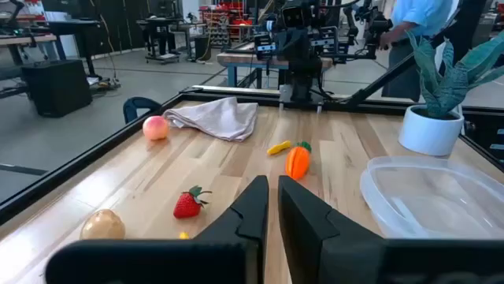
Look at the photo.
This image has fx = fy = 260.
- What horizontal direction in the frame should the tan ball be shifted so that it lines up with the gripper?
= right
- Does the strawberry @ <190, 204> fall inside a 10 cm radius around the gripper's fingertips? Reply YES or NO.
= NO.
